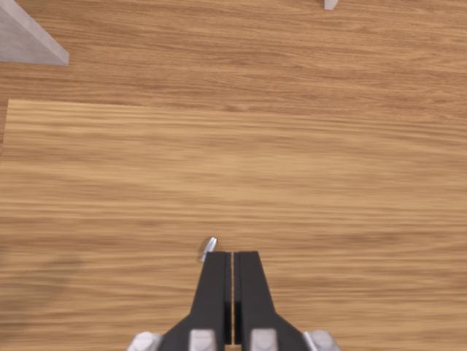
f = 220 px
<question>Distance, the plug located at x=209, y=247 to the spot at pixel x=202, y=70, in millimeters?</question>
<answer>1210 millimeters</answer>
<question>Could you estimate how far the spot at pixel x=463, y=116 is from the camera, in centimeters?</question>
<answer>139.0 centimeters</answer>
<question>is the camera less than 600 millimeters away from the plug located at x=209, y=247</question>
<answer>yes</answer>
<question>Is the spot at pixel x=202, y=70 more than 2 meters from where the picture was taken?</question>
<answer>no</answer>
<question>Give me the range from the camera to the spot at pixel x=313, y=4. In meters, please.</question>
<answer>1.386 meters</answer>
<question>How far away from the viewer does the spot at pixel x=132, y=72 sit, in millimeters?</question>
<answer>1261 millimeters</answer>
